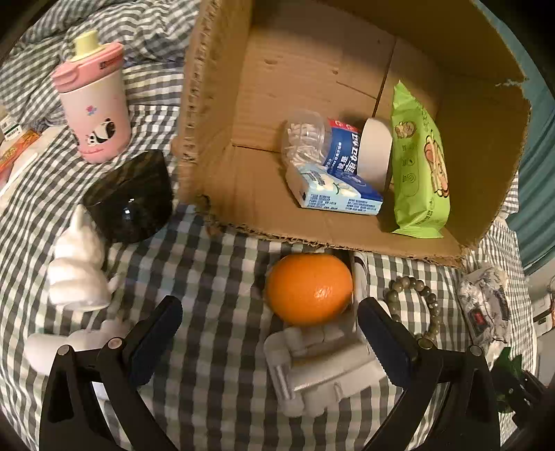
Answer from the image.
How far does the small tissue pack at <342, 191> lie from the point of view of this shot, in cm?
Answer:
Approx. 14.3 cm.
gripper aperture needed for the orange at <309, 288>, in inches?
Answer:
Approx. 2.1 in.
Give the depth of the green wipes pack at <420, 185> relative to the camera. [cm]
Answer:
Approx. 13.4 cm.
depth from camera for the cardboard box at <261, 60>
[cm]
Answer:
Approx. 16.8 cm.
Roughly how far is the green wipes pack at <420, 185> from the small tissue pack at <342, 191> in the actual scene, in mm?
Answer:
Approx. 68 mm.
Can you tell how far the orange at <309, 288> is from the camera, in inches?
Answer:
Approx. 4.6 in.
